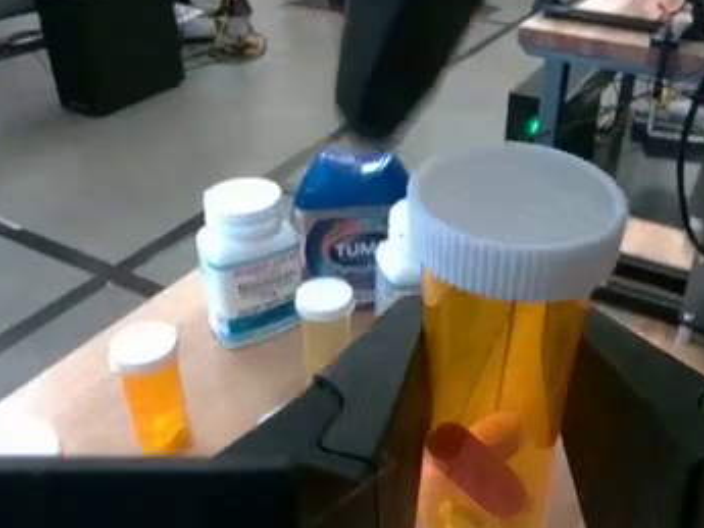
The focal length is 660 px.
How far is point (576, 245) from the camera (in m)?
0.078
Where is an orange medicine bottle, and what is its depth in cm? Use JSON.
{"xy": [515, 208], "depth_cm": 8.4}
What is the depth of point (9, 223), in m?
2.290
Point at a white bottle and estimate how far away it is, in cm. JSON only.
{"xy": [247, 241], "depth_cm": 34.1}
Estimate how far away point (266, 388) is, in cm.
33.6
